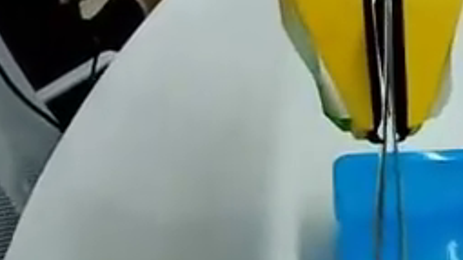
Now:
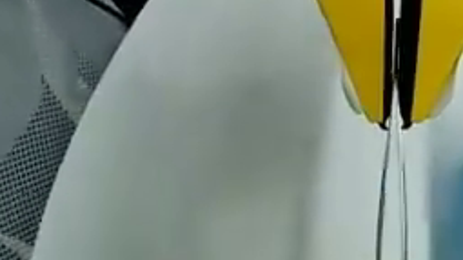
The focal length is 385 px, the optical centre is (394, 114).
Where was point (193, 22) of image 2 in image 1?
[114, 131]
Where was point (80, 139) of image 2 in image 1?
[26, 226]
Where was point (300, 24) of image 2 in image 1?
[199, 131]
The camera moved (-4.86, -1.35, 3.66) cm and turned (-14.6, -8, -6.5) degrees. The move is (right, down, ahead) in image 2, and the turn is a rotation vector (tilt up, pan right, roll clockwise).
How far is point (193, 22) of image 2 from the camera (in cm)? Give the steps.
Match in image 1: (114, 131)
Lens distortion: too large to triangulate
Estimated depth ≈ 25.0 cm
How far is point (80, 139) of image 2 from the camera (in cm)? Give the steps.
Match in image 1: (26, 226)
Lens distortion: too large to triangulate
Estimated depth ≈ 18.2 cm
